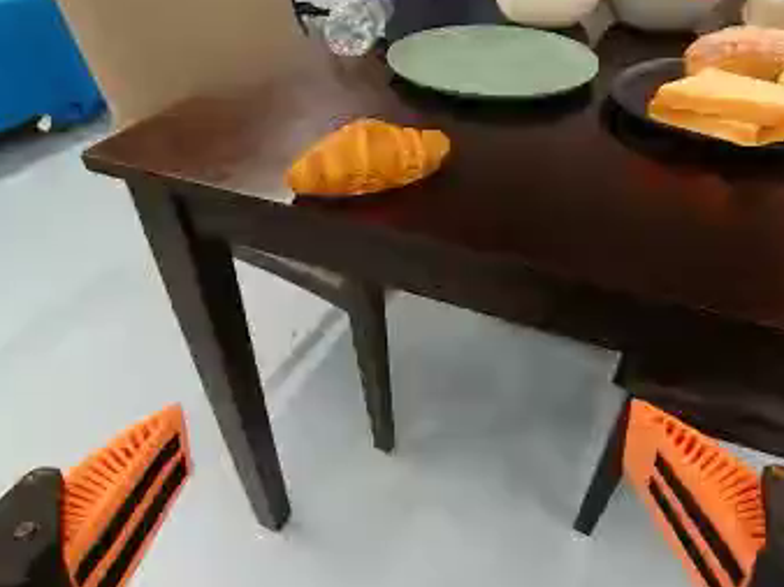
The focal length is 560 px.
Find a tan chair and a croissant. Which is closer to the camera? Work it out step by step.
Tan chair: at (165, 10), depth ≈ 94.0 cm
Croissant: at (369, 158), depth ≈ 43.9 cm
Depths: 43.9 < 94.0
Answer: croissant
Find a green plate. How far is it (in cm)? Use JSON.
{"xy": [492, 59], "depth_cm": 70.6}
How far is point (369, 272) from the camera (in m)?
0.46
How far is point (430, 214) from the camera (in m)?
0.44
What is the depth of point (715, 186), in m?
0.46
